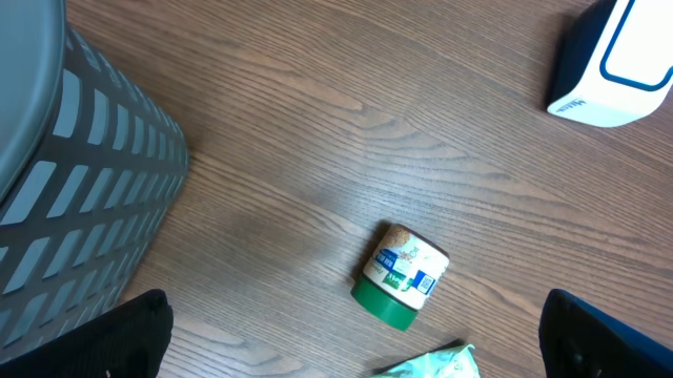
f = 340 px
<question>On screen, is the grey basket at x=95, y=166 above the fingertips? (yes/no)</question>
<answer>Yes</answer>
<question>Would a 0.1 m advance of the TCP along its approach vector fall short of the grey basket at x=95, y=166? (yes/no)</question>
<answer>No</answer>
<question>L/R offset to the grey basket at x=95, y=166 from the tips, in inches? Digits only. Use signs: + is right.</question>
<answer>-4.5</answer>
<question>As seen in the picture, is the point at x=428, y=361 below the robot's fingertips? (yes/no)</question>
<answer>Yes</answer>
